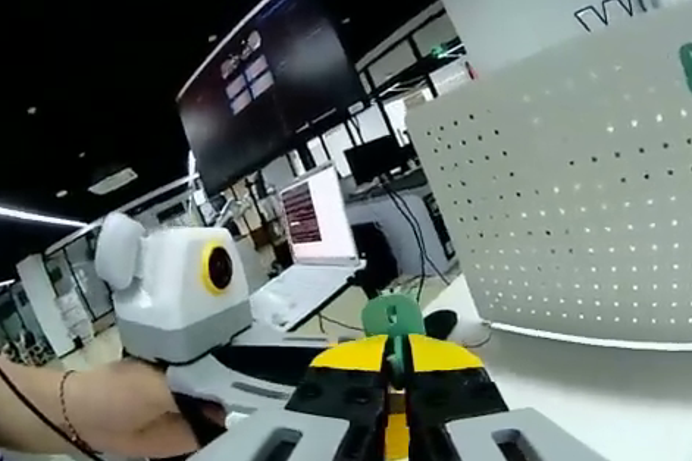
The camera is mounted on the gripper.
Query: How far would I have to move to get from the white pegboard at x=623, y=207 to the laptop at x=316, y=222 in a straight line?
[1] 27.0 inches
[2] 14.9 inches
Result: [1]
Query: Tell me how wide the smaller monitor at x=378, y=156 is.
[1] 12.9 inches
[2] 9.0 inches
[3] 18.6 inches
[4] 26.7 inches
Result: [1]
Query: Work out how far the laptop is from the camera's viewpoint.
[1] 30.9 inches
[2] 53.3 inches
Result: [1]
